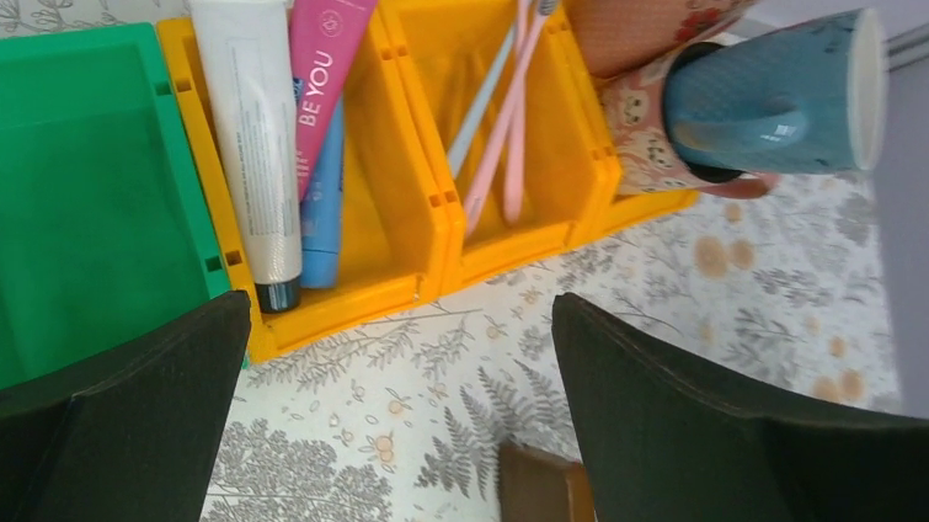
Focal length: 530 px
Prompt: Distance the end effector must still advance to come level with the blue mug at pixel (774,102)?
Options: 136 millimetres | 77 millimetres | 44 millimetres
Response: 136 millimetres

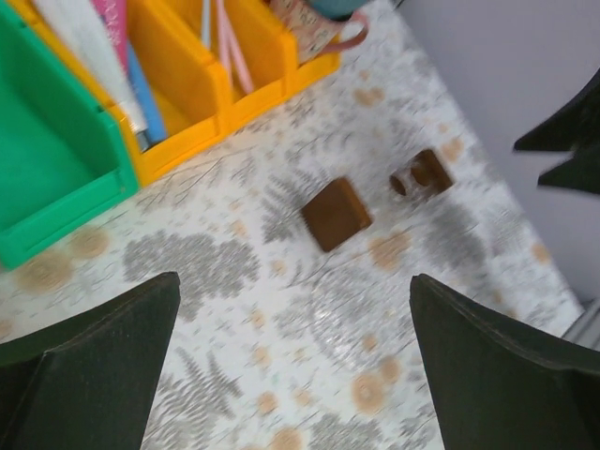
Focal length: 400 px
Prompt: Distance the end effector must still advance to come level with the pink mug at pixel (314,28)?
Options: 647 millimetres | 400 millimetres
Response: 400 millimetres

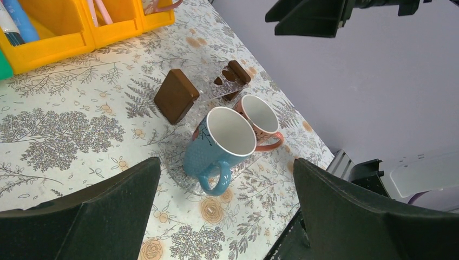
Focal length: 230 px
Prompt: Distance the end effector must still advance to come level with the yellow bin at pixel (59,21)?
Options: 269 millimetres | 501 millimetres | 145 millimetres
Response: 269 millimetres

